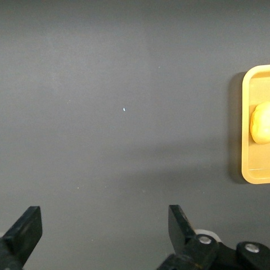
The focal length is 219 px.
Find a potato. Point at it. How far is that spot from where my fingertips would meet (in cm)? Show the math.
Where the fingertips would meet: pixel (105, 219), depth ~ 16.4 cm
Potato: pixel (266, 122), depth ~ 45.2 cm
Forward = object depth - fingertip depth = 45.2 - 16.4 = 28.8 cm
Right of the fingertips ~ 31.9 cm
Down from the fingertips ~ -9.4 cm
Total distance = sqrt(forward**2 + right**2 + down**2) = sqrt(28.8**2 + 31.9**2 + (-9.4)**2) = 44.0 cm
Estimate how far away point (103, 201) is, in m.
0.538
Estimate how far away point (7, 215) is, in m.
0.546
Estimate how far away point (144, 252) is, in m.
0.561
